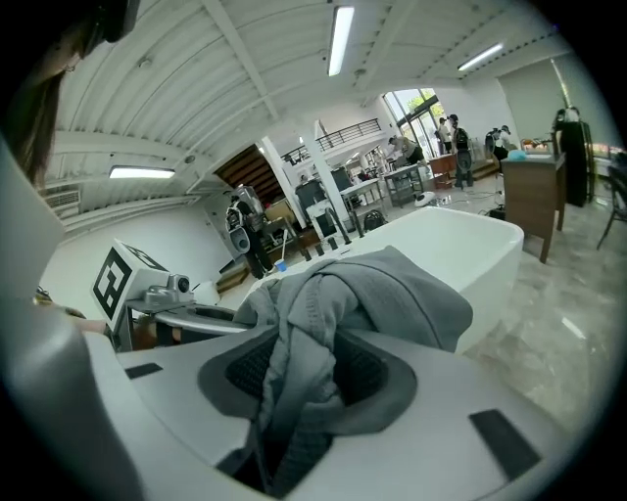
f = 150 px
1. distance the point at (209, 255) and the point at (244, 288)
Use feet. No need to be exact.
6 ft
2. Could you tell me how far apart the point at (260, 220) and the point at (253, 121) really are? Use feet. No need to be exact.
7 ft
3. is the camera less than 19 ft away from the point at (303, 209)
yes
